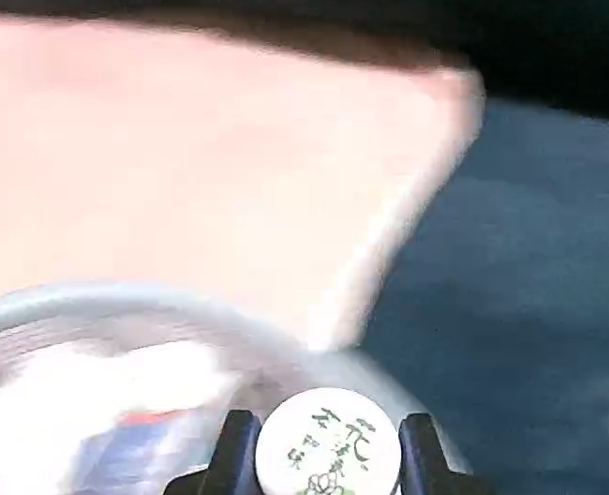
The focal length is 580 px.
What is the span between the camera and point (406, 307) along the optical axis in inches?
12.30

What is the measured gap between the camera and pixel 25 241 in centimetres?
31.3

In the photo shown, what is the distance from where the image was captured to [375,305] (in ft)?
1.02

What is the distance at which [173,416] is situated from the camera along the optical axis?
0.652ft

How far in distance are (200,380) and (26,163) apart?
231mm

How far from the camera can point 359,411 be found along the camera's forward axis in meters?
0.12

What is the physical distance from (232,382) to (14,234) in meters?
0.19

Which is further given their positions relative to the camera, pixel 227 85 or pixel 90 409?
pixel 227 85

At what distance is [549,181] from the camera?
0.40 meters

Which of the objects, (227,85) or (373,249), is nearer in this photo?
(373,249)

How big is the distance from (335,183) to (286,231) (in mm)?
55

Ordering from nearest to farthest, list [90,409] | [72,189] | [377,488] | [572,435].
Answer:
[377,488] → [90,409] → [572,435] → [72,189]

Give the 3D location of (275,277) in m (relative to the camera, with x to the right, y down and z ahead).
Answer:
(-0.016, 0.016, 0.314)

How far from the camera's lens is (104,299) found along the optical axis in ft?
0.68

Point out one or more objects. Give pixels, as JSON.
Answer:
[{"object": "round clear bin", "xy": [152, 307]}]

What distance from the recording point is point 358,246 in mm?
335

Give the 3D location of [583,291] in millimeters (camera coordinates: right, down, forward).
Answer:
(177, 26, 337)

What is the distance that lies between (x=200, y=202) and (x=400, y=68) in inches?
8.93
